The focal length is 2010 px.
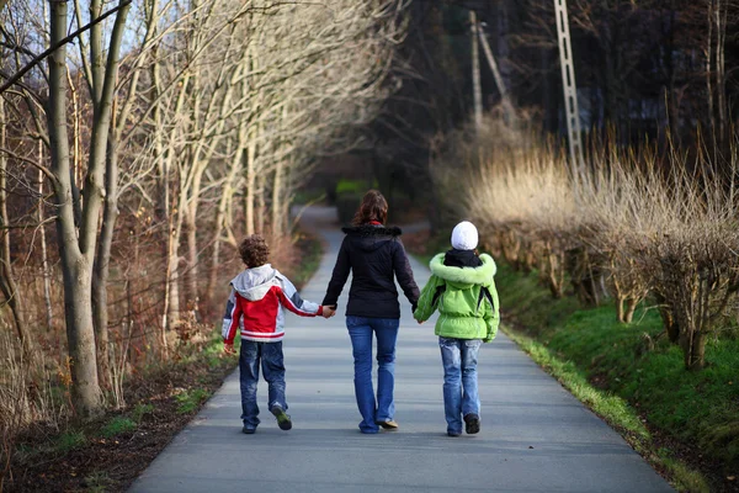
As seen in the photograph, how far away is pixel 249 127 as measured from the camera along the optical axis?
35.4 metres

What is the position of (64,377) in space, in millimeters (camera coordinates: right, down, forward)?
(-2657, 1143, 17516)

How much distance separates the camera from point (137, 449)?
47.9 feet

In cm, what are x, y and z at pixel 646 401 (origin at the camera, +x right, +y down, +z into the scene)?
(261, 146, 1894)

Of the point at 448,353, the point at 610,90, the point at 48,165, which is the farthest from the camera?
the point at 610,90

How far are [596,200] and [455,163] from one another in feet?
146

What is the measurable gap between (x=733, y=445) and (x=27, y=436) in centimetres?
571

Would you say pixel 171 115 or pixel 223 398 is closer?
pixel 223 398

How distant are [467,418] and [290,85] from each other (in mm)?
26121

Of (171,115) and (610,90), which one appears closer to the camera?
(171,115)

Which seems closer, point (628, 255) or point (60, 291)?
point (628, 255)

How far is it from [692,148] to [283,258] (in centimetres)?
1947

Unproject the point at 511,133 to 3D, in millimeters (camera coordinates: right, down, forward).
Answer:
(4265, -3379, 60250)

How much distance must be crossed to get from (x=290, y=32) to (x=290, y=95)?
186 inches

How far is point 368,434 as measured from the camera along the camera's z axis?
1523cm

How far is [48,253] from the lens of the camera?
31.1 metres

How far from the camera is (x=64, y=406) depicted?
689 inches

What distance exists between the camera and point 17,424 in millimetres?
15156

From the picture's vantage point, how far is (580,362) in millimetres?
24219

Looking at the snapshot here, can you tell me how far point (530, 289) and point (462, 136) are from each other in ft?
107

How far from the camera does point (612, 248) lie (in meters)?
22.9

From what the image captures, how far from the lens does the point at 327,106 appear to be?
57.0 meters

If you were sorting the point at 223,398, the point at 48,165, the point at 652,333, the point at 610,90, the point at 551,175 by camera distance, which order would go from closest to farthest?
1. the point at 223,398
2. the point at 652,333
3. the point at 48,165
4. the point at 551,175
5. the point at 610,90
